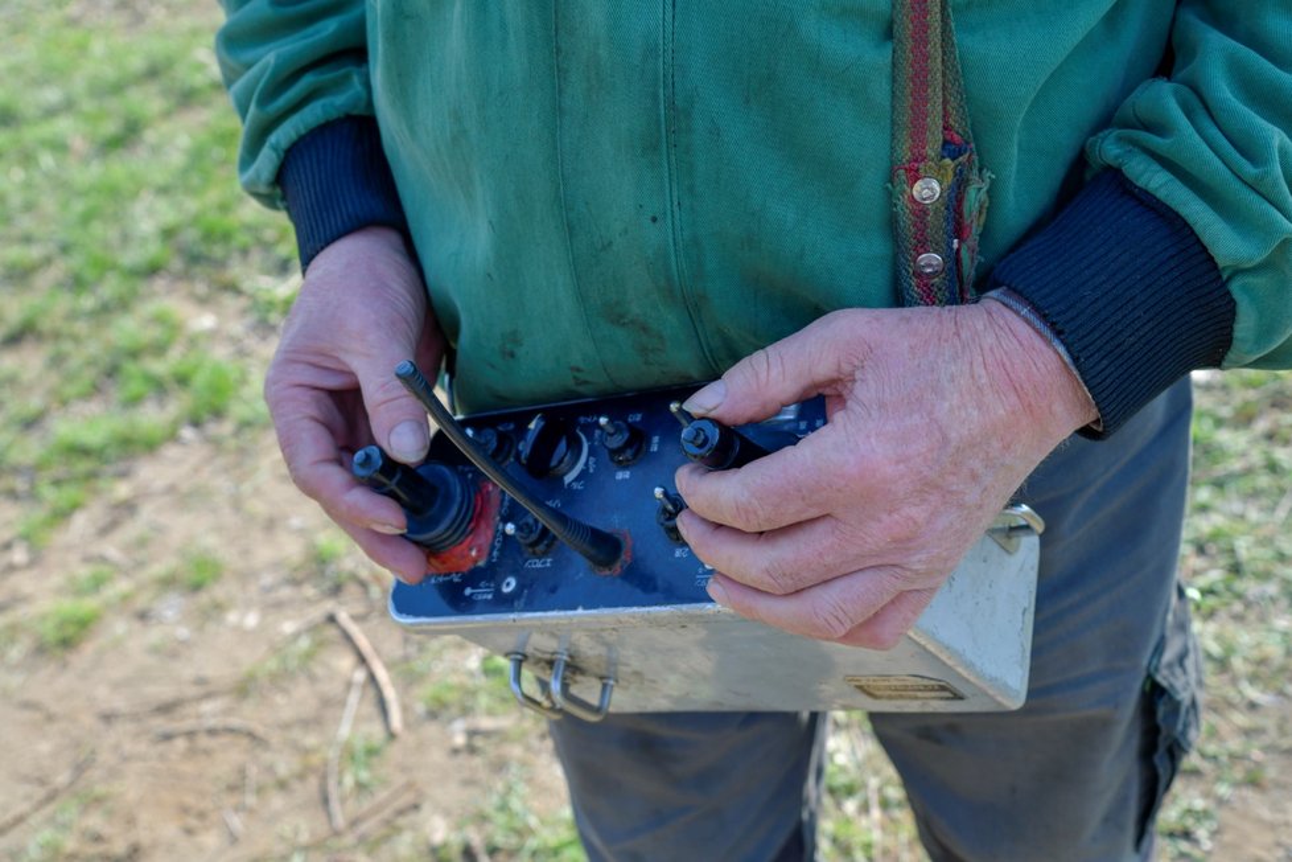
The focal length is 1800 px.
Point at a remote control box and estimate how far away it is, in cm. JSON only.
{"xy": [662, 582], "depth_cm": 73.7}
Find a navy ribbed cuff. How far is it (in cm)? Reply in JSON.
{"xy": [1124, 295], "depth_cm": 69.9}
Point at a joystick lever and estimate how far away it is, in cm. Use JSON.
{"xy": [714, 442], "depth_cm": 68.7}
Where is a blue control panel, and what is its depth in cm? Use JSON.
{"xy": [589, 491], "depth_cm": 78.0}
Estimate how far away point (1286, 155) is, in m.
0.677
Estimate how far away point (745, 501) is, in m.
0.686
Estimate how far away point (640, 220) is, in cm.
73.8
